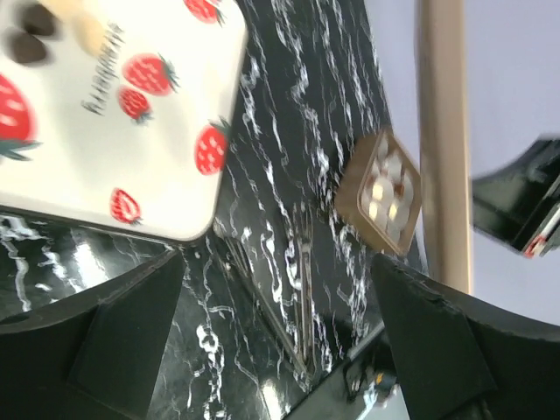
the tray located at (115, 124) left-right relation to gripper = left
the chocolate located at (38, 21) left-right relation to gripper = left
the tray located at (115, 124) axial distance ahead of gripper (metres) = 0.24
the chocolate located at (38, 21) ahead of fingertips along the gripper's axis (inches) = 10
